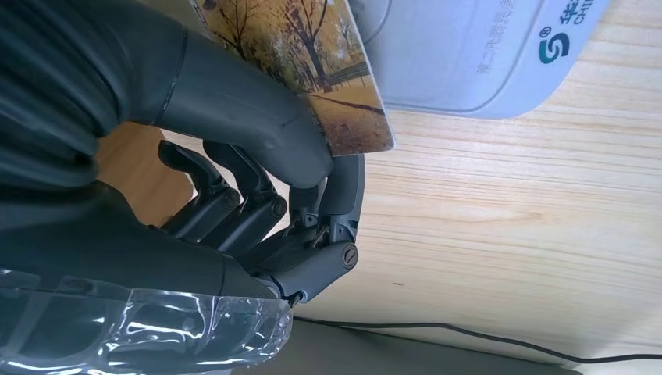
The point at (x=323, y=358) sits 35.5 centimeters from the camera.
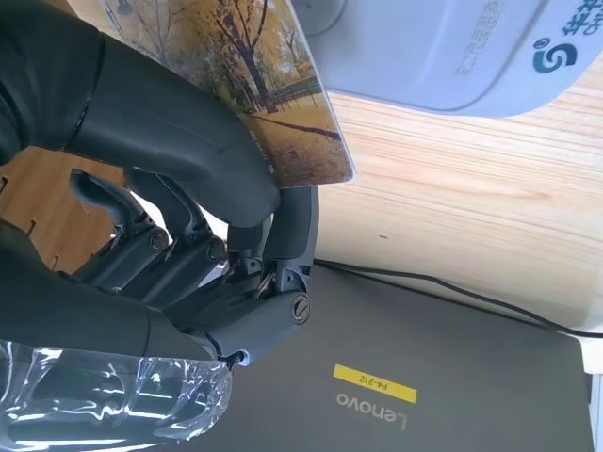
The laptop at (x=444, y=378) sits 37.3 centimeters from the camera.
